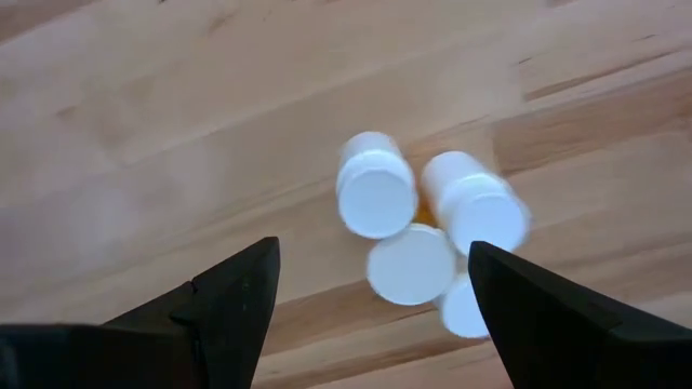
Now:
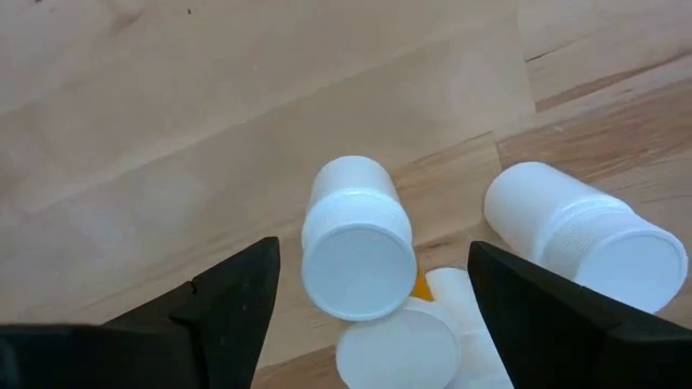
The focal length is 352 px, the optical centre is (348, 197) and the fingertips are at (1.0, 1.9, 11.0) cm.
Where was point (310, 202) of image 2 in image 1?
[340, 163]
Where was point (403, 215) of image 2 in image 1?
[408, 171]
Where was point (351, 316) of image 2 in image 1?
[379, 233]
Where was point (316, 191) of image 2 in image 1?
[348, 152]
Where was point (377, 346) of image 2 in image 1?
[394, 258]
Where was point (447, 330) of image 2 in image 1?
[443, 243]
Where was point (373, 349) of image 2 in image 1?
[391, 261]
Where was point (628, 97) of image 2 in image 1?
[595, 93]
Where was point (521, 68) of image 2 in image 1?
[511, 69]
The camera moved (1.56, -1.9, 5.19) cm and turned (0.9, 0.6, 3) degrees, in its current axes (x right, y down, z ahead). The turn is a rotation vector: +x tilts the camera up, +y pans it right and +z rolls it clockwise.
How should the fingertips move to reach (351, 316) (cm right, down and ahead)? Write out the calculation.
Same point in image 1: (379, 233)
Lens distortion: small
Corrected for the turn = (379, 233) rotated by (-0.9, -0.6, -3) degrees = (377, 237)
Disparity in y = 237 - 316 = -79 px
Pixels from centre = 237 - 197 = 40 px
Depth = (focal length × move down - pixels from centre × move ahead) / disparity = (352 × (-1.9) - 40 × 5.19) / (-79) = (-668.8 - 207.6) / (-79) = -876.4 / (-79) = 11.1 cm
Right of the camera = (x - centre x) × depth / focal length = (351 - 348) × 11.1 / 352 = 0.1 cm
Down from the camera = (y - centre y) × depth / focal length = (316 - 197) × 11.1 / 352 = 3.8 cm
From the fingertips = (right, down, depth) - fingertips = (0.1, 3.8, 11.1) - (1.0, 1.9, 11.0) = (-0.9, 1.9, 0.1) cm
Between the fingers? maybe
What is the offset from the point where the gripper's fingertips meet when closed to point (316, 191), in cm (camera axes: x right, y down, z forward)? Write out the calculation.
Same point in image 1: (348, 152)
Lens distortion: small
Corrected for the turn = (348, 152) rotated by (-0.9, -0.6, -3) degrees = (342, 158)
Disparity in y = 158 - 191 = -33 px
Pixels from centre = 158 - 197 = -39 px
Depth = (focal length × move down - pixels from centre × move ahead) / disparity = (352 × (-1.9) - (-39) × 5.19) / (-33) = (-668.8 - (-202.41)) / (-33) = -466.39 / (-33) = 14.1 cm
Right of the camera = (x - centre x) × depth / focal length = (316 - 348) × 14.1 / 352 = -1.3 cm
Down from the camera = (y - centre y) × depth / focal length = (191 - 197) × 14.1 / 352 = -0.2 cm
From the fingertips = (right, down, depth) - fingertips = (-1.3, -0.2, 14.1) - (1.0, 1.9, 11.0) = (-2.3, -2.1, 3.1) cm
Between the fingers? no
